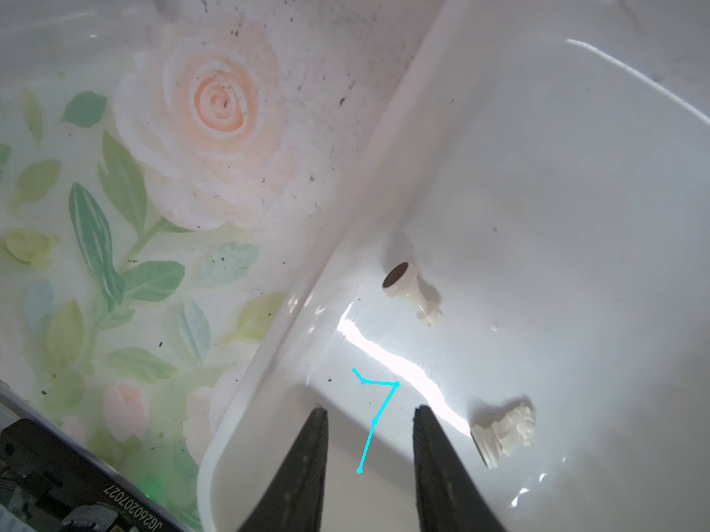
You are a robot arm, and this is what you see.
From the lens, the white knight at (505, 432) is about 15 centimetres away.
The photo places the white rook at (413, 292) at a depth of 14 centimetres.
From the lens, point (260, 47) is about 13 centimetres away.
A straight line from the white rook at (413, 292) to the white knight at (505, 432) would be 8 centimetres long.
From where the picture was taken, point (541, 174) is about 12 centimetres away.
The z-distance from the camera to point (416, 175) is 13 centimetres.
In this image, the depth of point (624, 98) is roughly 11 centimetres.
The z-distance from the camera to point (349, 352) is 16 centimetres.
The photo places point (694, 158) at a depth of 11 centimetres.
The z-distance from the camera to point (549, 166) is 12 centimetres.
